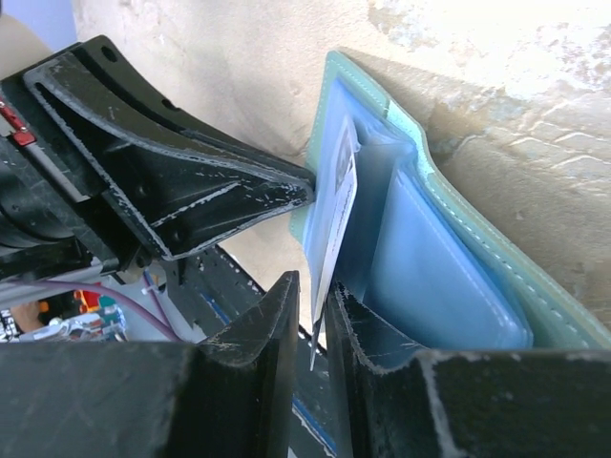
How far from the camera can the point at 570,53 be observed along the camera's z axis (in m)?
0.103

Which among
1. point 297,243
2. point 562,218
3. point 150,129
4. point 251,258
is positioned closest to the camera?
point 562,218

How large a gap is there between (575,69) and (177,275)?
0.357 m

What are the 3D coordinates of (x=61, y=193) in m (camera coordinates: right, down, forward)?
(-0.107, -0.018, 0.158)

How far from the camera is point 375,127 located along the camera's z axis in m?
0.132

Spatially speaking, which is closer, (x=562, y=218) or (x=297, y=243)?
(x=562, y=218)

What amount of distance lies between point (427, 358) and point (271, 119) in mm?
199

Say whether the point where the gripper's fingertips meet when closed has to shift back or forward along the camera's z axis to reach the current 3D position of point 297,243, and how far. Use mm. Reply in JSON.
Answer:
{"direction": "forward", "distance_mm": 76}

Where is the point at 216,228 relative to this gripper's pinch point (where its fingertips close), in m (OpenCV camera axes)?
(-0.049, -0.021, 0.046)

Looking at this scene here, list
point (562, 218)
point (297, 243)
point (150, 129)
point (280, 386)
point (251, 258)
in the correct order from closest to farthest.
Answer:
1. point (280, 386)
2. point (562, 218)
3. point (150, 129)
4. point (297, 243)
5. point (251, 258)

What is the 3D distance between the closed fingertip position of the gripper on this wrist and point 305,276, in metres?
0.078

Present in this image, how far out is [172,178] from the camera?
0.583ft

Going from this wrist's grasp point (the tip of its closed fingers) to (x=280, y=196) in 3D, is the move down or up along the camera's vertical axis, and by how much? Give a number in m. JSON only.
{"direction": "up", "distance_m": 0.037}

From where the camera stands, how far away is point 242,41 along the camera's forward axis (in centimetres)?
21.5

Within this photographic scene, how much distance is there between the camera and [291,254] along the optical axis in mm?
233

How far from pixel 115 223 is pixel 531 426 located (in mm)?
192

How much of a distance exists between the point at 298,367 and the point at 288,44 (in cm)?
19.9

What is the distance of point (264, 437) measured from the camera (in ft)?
0.219

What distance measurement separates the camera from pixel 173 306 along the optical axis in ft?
1.433

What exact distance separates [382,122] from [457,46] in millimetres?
35

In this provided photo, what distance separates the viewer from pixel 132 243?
18.7cm

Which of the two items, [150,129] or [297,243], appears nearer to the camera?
[150,129]

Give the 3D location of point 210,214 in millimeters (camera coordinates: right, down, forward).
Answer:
(-53, -11, 193)

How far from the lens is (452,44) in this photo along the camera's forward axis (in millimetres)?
126

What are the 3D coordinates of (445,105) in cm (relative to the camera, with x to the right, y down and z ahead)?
(4.7, -4.6, 13.4)

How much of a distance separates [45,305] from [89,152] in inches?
59.66

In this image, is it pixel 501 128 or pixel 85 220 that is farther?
pixel 85 220
